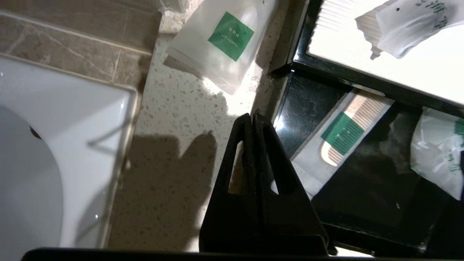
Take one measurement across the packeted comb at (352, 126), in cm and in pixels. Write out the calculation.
True size ~ 2.9 cm
Opposite edges: (338, 114), (362, 135)
Size in pixels = sqrt((362 - 338)**2 + (135 - 114)**2) = 32 px
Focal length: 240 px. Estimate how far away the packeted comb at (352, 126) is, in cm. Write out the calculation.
Distance = focal length * true size / size in pixels = 240 * 2.9 / 32 = 21.8 cm
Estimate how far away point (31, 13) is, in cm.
42.7
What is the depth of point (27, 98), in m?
0.412
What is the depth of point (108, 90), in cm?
42.7
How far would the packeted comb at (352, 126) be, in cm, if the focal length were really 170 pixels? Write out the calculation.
Distance = focal length * true size / size in pixels = 170 * 2.9 / 32 = 15.4 cm
